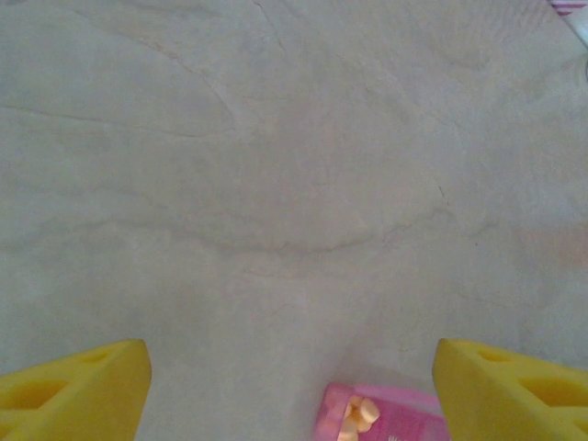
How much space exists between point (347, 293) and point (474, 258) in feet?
0.405

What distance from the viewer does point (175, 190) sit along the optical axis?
172 millimetres

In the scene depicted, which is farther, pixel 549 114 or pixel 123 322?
pixel 549 114

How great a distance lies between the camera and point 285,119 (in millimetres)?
204

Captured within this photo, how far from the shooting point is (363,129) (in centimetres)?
23.1

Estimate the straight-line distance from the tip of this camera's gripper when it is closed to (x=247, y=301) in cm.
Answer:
9.4

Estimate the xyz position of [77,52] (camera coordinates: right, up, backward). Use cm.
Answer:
(-9.3, 7.4, -15.6)

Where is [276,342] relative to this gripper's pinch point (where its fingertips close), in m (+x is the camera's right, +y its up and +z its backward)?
(-0.008, -0.028, -0.097)

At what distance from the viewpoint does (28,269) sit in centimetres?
14.2

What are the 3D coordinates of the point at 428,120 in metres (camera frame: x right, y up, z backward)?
(0.102, 0.074, -0.262)

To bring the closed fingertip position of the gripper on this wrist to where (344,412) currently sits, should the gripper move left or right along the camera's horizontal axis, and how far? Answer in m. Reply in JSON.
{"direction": "right", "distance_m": 0.028}

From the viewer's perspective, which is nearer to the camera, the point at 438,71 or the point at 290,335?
the point at 290,335

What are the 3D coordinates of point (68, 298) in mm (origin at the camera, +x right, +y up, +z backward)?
(-91, -31, -147)

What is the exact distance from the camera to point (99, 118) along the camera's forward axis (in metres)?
0.158

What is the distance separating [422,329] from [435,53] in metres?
0.204

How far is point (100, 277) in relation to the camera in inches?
6.05

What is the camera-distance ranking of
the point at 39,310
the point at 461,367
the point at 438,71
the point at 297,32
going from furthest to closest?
the point at 438,71 → the point at 297,32 → the point at 39,310 → the point at 461,367

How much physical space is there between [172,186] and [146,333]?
0.225ft

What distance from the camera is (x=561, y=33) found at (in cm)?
37.2

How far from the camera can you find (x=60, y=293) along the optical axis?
0.146 metres

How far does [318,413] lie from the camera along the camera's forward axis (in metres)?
0.198

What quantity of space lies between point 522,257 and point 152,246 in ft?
0.977

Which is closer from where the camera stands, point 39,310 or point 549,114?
point 39,310

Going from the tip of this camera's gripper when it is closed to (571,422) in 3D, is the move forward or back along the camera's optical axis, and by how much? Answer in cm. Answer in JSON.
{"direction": "back", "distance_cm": 3.7}

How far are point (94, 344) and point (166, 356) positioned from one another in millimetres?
31

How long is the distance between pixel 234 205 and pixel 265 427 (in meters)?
0.115

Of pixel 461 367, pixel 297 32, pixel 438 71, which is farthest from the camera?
pixel 438 71
